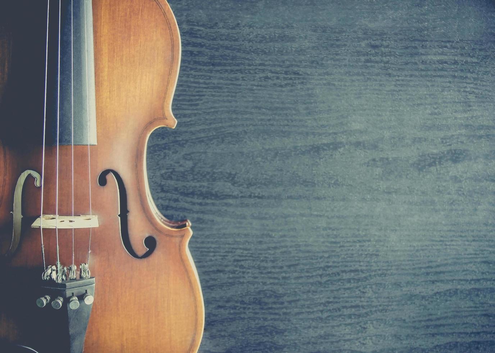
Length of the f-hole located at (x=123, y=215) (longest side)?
The physical length of the f-hole located at (x=123, y=215) comes to roughly 7.3 centimetres.
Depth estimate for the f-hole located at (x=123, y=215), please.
The camera sees the f-hole located at (x=123, y=215) at a depth of 32.1 centimetres.
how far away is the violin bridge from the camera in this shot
The camera is separated from the violin bridge by 31.3 centimetres.
